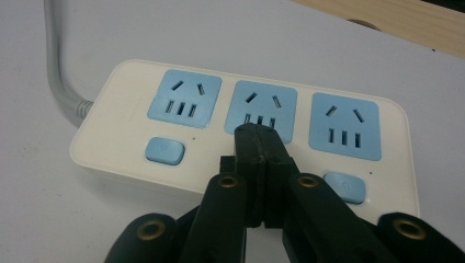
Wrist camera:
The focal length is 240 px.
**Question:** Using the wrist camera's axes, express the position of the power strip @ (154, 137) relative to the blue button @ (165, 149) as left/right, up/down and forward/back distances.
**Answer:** Left: 0.006 m, up: 0.006 m, forward: 0.003 m

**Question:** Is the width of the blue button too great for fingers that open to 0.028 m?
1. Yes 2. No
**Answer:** 2. No

